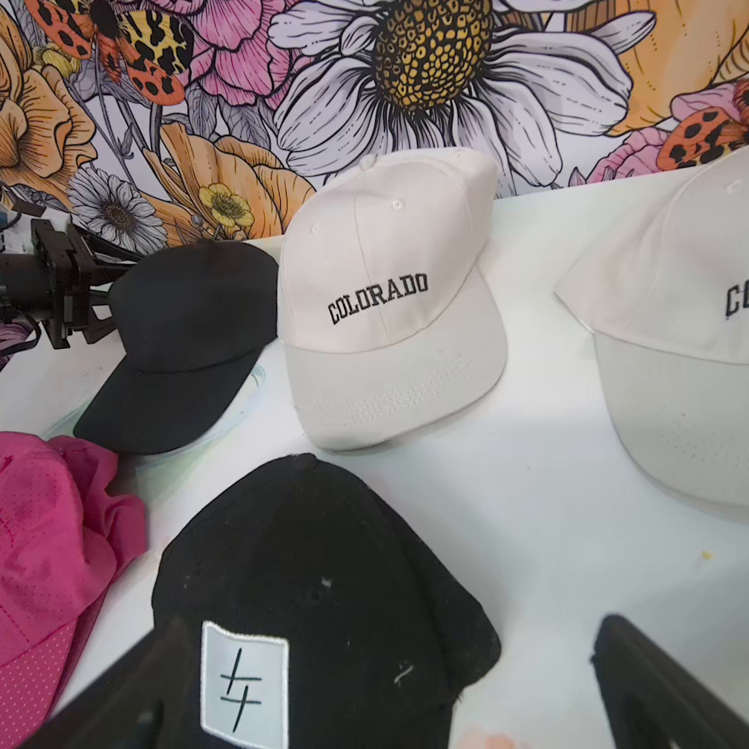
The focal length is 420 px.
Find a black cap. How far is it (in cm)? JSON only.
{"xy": [192, 303], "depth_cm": 38.6}
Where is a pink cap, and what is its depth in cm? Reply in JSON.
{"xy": [17, 547], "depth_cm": 27.2}
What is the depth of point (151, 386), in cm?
39.8
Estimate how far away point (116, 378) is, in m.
0.413
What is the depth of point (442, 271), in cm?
31.8
